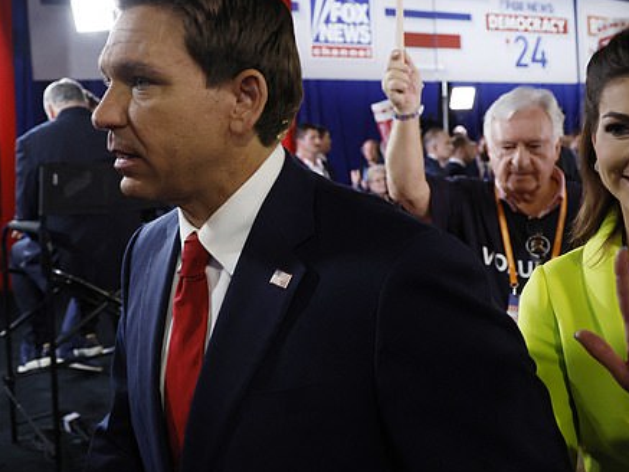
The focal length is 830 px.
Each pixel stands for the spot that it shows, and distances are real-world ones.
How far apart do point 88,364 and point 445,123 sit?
15.1ft

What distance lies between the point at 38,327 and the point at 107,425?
12.5 feet

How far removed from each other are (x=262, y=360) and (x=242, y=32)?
1.42 ft

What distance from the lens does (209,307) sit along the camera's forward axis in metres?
1.12

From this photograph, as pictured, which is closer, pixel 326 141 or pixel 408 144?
pixel 408 144

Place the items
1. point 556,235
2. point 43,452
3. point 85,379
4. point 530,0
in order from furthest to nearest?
point 530,0, point 85,379, point 43,452, point 556,235

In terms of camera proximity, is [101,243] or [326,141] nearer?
[101,243]

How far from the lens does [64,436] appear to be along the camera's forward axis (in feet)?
12.5

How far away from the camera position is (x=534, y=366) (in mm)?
1010

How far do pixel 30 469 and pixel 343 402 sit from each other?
2.88 meters

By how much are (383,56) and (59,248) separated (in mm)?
4657

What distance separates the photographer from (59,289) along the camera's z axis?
3758 mm

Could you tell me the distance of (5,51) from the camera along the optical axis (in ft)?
26.5

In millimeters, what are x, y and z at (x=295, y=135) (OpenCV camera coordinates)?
(-166, -879, 7336)

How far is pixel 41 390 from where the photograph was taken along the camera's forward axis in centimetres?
457

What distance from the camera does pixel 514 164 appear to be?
218 cm

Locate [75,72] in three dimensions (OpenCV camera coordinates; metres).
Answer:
(-2.34, -1.60, 8.08)

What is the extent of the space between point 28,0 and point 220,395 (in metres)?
7.83

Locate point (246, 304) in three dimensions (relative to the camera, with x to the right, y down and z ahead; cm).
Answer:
(-8, 9, 104)

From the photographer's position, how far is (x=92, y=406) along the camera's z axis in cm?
429

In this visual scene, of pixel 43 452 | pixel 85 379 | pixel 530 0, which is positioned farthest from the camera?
pixel 530 0

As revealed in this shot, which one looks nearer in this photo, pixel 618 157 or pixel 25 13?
pixel 618 157

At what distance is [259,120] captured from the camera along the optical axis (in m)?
1.14
